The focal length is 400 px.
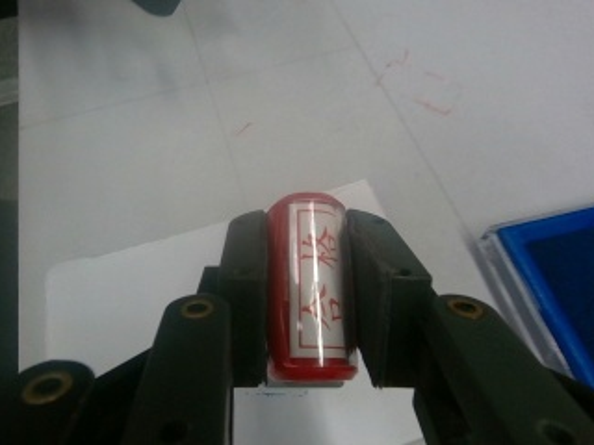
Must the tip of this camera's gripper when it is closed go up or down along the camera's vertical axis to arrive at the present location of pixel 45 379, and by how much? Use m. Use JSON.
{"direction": "down", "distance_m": 0.016}

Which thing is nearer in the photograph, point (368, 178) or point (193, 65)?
point (368, 178)

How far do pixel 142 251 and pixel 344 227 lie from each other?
0.114 m

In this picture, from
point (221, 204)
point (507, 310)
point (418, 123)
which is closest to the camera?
point (507, 310)

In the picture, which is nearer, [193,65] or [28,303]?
[28,303]

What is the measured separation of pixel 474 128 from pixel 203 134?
141 millimetres

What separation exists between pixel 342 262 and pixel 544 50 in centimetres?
22.8

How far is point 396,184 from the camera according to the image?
0.198m

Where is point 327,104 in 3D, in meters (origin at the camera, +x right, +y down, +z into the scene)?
(0.016, -0.064, 0.220)

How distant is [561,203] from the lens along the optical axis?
0.640 ft

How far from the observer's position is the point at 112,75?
0.227 metres

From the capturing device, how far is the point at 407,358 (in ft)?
0.251

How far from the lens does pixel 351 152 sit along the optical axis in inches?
8.09

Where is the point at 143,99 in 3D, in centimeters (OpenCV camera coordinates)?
(-8.6, -6.9, 21.9)

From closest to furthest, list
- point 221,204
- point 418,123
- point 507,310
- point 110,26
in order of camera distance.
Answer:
point 507,310
point 221,204
point 418,123
point 110,26

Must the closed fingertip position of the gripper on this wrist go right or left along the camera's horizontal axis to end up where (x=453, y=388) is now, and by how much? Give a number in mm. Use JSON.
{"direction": "right", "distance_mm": 21}

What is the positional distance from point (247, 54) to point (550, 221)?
178 mm

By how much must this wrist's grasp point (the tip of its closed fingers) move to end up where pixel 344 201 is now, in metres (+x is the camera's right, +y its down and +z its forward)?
(0.020, -0.016, 0.076)

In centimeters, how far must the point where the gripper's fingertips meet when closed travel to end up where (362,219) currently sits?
2.3

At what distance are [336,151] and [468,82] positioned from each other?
89 mm

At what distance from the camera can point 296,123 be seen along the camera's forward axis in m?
0.214

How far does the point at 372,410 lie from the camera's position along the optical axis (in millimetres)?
148

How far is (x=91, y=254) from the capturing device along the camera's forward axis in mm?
176

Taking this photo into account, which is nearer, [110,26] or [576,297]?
[576,297]

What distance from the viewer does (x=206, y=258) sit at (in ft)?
0.569

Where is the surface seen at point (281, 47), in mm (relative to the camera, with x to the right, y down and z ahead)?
(-10, -105, 240)

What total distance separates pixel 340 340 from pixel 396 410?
0.277 ft
